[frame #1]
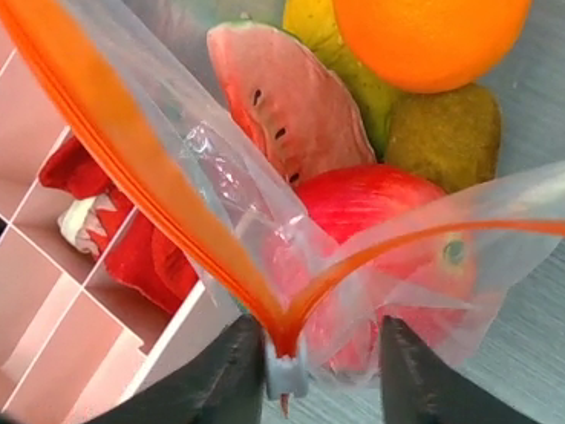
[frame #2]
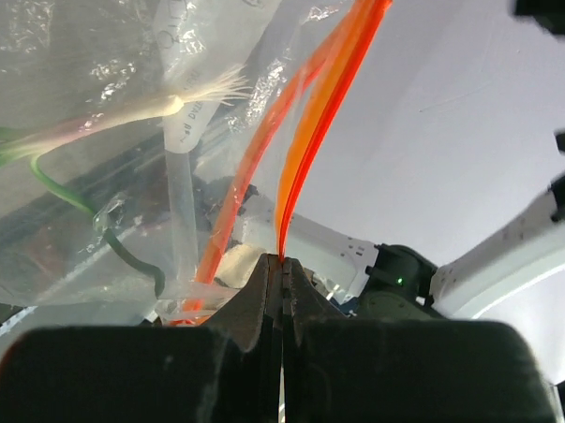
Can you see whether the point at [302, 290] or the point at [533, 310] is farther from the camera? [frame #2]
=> The point at [533, 310].
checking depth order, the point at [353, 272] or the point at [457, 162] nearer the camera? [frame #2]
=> The point at [353, 272].
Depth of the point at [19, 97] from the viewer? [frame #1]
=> About 37.1 cm.
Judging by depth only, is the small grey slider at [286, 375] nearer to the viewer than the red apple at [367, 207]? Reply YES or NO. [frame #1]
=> YES.
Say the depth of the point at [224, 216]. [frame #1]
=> About 13.4 cm.
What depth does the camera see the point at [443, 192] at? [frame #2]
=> About 71.2 cm.
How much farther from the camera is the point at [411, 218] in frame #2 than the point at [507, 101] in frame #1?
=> 44.3 cm.
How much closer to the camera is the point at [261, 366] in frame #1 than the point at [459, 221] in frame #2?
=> 59.7 cm.
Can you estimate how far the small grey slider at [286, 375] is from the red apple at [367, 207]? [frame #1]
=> About 8.8 cm.
